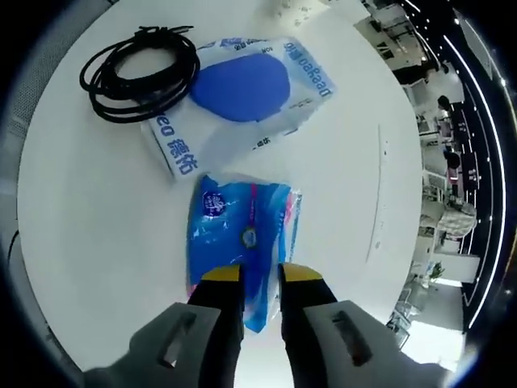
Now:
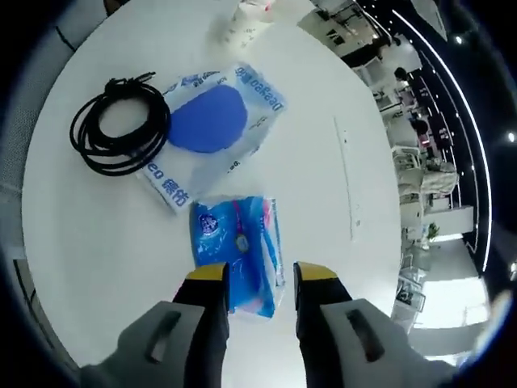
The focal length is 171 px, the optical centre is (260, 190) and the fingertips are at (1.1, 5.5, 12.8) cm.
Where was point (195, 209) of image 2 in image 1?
[202, 183]
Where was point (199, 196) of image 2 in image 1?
[211, 168]
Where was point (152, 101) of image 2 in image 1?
[182, 51]
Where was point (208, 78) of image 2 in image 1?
[252, 44]
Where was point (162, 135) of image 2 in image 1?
[185, 86]
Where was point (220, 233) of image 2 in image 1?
[225, 219]
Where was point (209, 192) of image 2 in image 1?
[225, 167]
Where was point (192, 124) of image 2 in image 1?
[224, 85]
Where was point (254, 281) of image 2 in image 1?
[252, 286]
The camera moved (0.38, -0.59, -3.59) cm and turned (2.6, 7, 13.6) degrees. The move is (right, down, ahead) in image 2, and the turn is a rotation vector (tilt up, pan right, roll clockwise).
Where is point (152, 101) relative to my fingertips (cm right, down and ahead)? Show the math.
In image 1: (182, 51)
Lens distortion: too large to triangulate
Estimated depth ≈ 13.2 cm
Right of the camera ≈ -11.2 cm
Down from the camera ≈ -9.2 cm
Offset = (right, down, depth) − fingertips = (-11.2, -9.2, 13.2) − (1.1, 5.5, 12.8) = (-12.3, -14.7, 0.4) cm
Between the fingers? no
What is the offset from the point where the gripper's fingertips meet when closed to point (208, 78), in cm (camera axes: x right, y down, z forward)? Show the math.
In image 1: (252, 44)
Lens distortion: too large to triangulate
Estimated depth ≈ 18.3 cm
Right of the camera ≈ -6.9 cm
Down from the camera ≈ -15.0 cm
Offset = (right, down, depth) − fingertips = (-6.9, -15.0, 18.3) − (1.1, 5.5, 12.8) = (-8.0, -20.5, 5.5) cm
Between the fingers? no
